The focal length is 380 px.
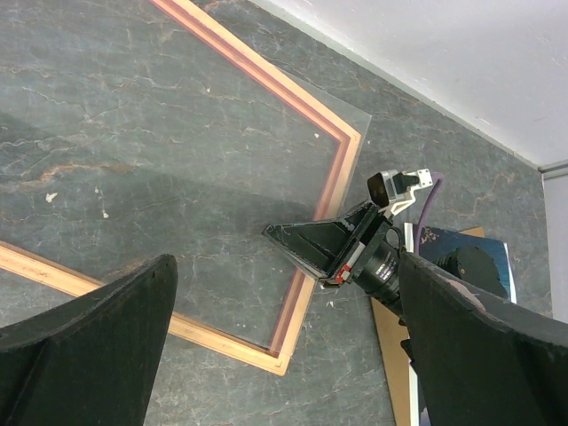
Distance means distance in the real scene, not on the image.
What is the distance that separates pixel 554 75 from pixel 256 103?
0.496 meters

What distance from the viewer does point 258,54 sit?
1.635ft

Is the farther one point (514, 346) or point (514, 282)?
point (514, 282)

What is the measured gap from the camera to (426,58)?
0.607 m

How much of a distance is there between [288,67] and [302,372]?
15.43 inches

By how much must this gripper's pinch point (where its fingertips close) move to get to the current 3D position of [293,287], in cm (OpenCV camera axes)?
(1.0, 7.1, 31.2)

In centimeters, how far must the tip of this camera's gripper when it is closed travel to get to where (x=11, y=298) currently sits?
28.8

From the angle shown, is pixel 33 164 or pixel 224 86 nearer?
pixel 33 164

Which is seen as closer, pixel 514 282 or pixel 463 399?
pixel 463 399

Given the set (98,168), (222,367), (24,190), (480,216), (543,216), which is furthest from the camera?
(543,216)

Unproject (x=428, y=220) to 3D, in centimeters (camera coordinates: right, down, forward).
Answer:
(23.5, 1.2, 61.9)

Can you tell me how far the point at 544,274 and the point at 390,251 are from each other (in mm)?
590

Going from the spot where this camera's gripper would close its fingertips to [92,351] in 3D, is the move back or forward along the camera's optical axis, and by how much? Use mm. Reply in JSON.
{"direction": "back", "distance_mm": 63}

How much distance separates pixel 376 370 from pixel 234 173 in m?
0.320

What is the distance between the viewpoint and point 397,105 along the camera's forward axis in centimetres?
63.0

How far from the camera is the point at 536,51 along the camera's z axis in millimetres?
566

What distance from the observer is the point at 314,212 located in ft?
1.645

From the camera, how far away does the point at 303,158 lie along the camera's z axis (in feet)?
1.665

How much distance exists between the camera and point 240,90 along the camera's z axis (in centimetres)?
47.3

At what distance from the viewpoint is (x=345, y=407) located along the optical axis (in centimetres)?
47.3

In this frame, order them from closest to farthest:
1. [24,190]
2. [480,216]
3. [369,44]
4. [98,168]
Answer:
[24,190]
[98,168]
[369,44]
[480,216]

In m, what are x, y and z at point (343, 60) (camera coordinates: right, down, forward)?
(0.091, -0.231, 0.581)

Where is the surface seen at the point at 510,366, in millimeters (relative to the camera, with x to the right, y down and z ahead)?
(44, 29, 72)

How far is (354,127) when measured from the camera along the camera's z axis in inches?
22.37

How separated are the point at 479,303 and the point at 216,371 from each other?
0.357 meters

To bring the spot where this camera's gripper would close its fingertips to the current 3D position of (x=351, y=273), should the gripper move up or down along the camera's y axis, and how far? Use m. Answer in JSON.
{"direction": "down", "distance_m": 0.041}

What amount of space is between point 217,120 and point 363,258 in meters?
0.230
